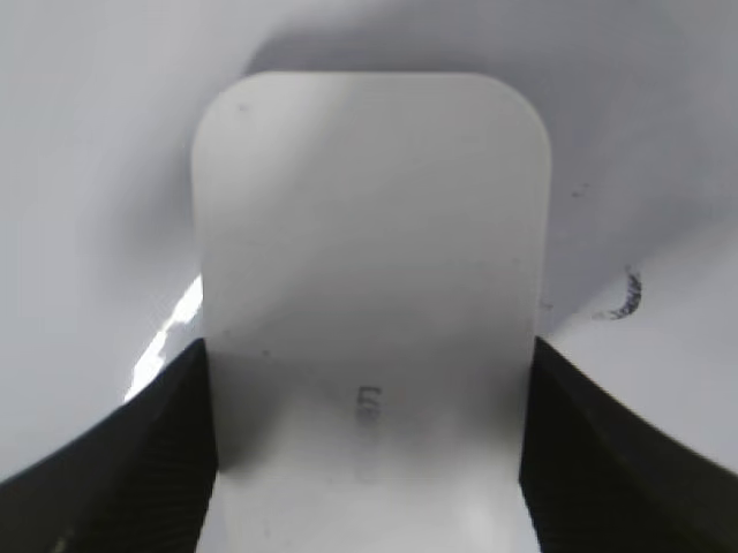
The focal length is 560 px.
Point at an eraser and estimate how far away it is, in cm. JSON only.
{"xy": [369, 207], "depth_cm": 9.7}
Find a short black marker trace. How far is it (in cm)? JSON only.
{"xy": [633, 297], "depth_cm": 14.3}
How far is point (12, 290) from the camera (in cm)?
14.8
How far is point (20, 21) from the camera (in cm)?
12.5
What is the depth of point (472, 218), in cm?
9.7
